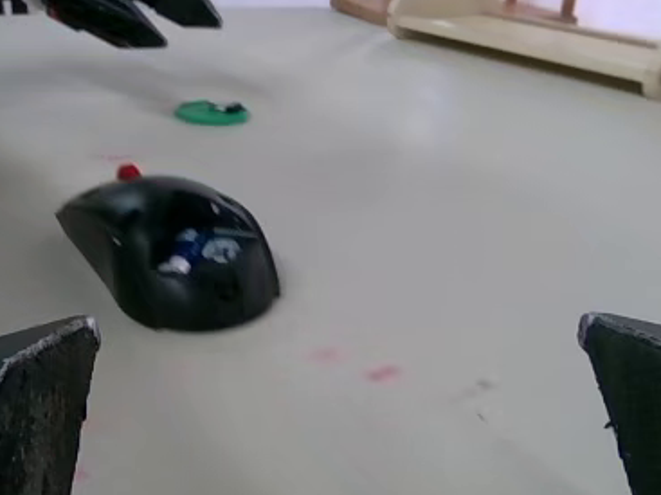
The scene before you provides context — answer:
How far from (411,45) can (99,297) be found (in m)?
0.581

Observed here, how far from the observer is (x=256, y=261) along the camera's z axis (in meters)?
0.250

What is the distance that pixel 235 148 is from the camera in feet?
1.329

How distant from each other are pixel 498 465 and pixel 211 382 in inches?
3.35

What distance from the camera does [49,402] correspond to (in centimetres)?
8.0

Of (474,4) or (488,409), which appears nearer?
(488,409)

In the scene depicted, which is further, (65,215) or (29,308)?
(65,215)

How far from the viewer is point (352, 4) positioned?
914 mm

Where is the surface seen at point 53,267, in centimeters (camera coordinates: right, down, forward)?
(-10.7, 0.7, 26.2)

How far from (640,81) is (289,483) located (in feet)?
1.816

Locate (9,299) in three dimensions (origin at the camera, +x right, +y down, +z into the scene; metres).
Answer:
(-0.114, 0.018, 0.238)

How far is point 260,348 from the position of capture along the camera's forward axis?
0.227 metres

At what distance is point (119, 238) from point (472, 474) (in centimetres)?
14.0

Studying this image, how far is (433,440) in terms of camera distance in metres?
0.193

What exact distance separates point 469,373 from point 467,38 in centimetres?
57.2

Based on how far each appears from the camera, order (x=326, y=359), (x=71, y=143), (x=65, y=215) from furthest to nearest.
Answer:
(x=71, y=143) > (x=65, y=215) > (x=326, y=359)

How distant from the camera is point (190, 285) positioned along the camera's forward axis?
9.16 inches

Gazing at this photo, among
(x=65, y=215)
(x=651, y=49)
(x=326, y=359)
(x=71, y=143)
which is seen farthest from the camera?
(x=651, y=49)

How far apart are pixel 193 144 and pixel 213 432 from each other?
0.817ft

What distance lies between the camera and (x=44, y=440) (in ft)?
0.253

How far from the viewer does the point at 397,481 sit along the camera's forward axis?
177 millimetres

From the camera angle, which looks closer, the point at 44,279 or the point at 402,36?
the point at 44,279

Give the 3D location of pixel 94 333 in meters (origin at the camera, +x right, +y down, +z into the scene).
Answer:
(-0.035, 0.013, 0.099)
